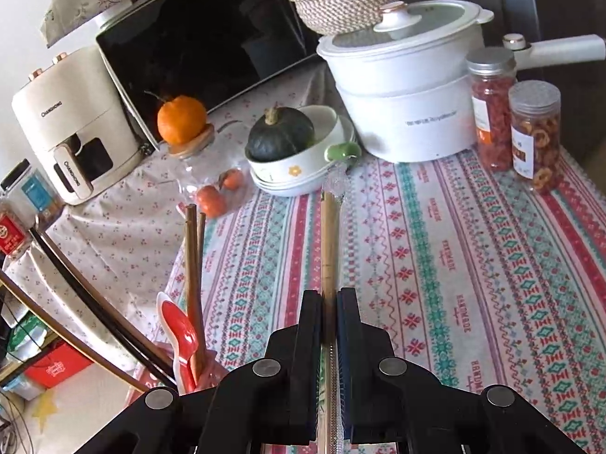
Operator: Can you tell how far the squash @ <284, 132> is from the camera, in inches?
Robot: Looking through the camera, the squash @ <284, 132> is about 18.7 in away.
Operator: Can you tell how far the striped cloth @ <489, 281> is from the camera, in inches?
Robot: Looking through the camera, the striped cloth @ <489, 281> is about 11.9 in away.
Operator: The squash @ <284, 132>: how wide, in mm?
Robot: From the image, the width of the squash @ <284, 132> is estimated at 97 mm.
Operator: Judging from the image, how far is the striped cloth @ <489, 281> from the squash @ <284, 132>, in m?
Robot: Measured point to point, the striped cloth @ <489, 281> and the squash @ <284, 132> are 0.327 m apart.
